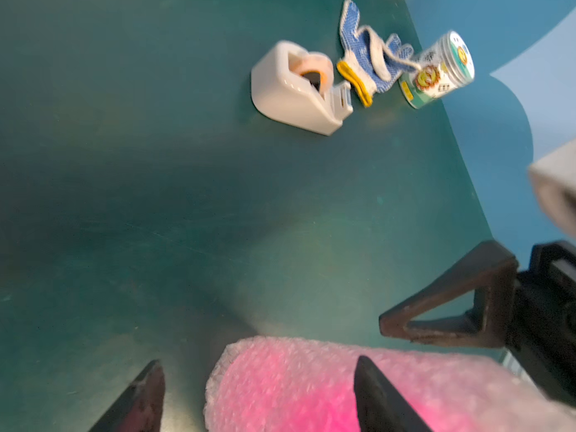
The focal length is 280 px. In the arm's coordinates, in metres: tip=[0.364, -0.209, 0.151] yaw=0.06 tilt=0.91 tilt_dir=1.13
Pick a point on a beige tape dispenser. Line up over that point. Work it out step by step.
Beige tape dispenser: pixel (292, 99)
Spot straight below the gripper: (165, 312)
Gap right in the picture ≈ 0.098 m
Gap up in the picture ≈ 0.182 m
Picture right, in the arm's axes = (cos(yaw), sin(yaw)) = (cos(0.06), sin(0.06)) = (0.998, 0.060)
Picture up, in the arm's axes = (-sin(yaw), cos(yaw)) = (-0.060, 0.998)
Move = gap right × picture right + gap up × picture up = 0.098 × (0.998, 0.060) + 0.182 × (-0.060, 0.998) = (0.087, 0.188) m
New position = tip + move = (0.364, -0.209) + (0.087, 0.188) = (0.451, -0.021) m
Length of the move = √(0.087² + 0.188²) = 0.207 m
Lined up before the move (within 0.02 m)? 0.207 ≥ 0.02, so no
